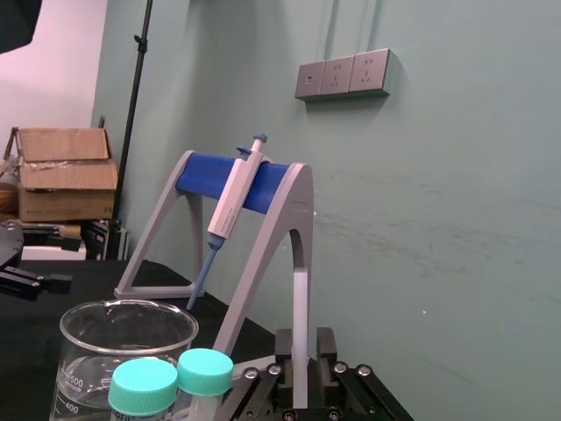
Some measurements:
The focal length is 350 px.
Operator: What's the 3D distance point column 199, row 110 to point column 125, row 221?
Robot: It's about 0.80 m.
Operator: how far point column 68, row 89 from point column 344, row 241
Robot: About 2.28 m, straight-line.
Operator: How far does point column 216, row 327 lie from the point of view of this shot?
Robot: 0.55 m, roughly.
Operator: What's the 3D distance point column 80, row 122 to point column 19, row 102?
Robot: 0.33 m or so.
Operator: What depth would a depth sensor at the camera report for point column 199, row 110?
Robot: It's 1.31 m away.
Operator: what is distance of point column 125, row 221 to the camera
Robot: It's roughly 1.78 m from the lens.
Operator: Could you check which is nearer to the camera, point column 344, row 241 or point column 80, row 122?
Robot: The nearer one is point column 344, row 241.
